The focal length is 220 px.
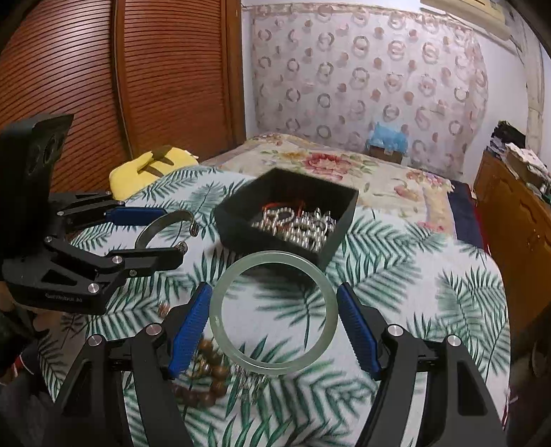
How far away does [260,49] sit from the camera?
168.1cm

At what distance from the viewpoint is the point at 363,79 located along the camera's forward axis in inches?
59.12

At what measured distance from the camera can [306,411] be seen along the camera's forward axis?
0.389 ft

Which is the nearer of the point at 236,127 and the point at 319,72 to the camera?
the point at 236,127

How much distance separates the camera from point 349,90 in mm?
1625

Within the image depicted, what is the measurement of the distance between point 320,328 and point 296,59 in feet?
7.236

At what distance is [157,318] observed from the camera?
0.605ft

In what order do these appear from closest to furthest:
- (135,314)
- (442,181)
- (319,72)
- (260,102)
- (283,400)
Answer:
1. (283,400)
2. (135,314)
3. (442,181)
4. (319,72)
5. (260,102)

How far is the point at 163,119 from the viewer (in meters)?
0.859

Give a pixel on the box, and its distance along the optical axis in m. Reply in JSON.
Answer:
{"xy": [247, 237], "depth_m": 0.220}

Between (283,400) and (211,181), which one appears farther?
(211,181)

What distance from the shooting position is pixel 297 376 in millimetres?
144

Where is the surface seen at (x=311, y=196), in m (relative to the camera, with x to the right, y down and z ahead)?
(0.050, -0.037, 0.298)

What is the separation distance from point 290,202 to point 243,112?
2.151 m

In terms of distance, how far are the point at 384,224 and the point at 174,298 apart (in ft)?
0.946

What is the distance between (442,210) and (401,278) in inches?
35.34

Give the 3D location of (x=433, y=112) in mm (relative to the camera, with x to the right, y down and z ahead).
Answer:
(1365, -978, 1333)

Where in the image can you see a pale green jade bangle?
(272, 368)

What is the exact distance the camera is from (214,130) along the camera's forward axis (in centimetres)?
120.1

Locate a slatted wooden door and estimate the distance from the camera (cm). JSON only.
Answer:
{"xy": [134, 81], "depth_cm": 63.3}
